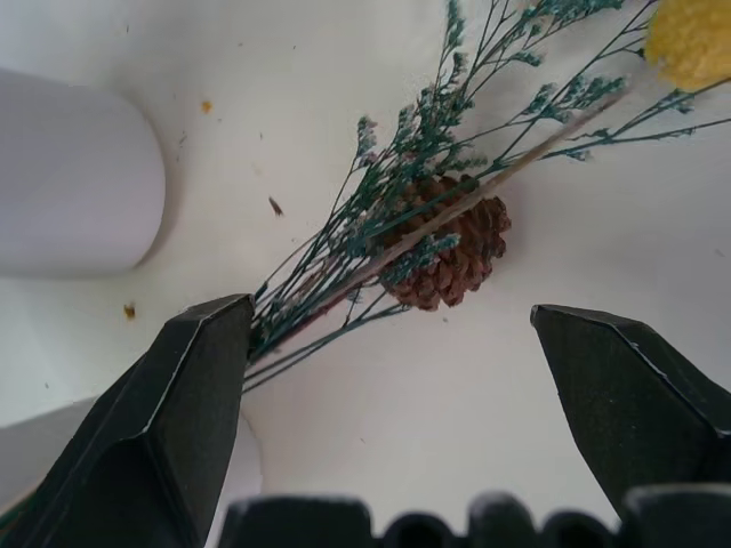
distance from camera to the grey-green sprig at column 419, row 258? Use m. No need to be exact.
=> roughly 0.12 meters
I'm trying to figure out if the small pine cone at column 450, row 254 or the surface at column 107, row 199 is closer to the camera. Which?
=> the small pine cone at column 450, row 254
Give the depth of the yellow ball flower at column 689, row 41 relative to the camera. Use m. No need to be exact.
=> roughly 0.11 meters
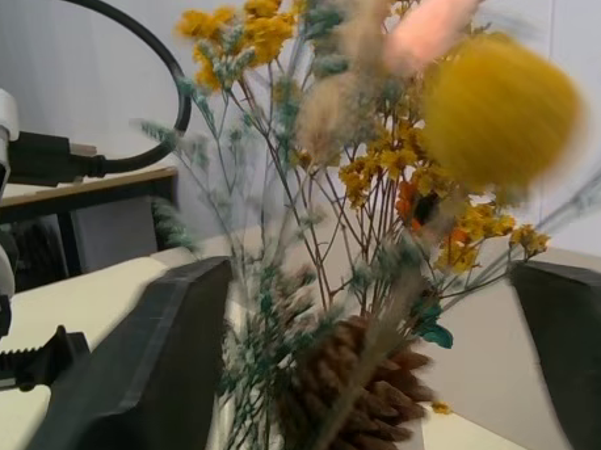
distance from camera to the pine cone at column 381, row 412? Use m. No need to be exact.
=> roughly 0.14 meters
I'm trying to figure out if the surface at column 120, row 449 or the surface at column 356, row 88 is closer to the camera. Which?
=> the surface at column 120, row 449
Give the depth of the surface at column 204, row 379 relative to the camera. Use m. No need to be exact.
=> roughly 0.08 meters
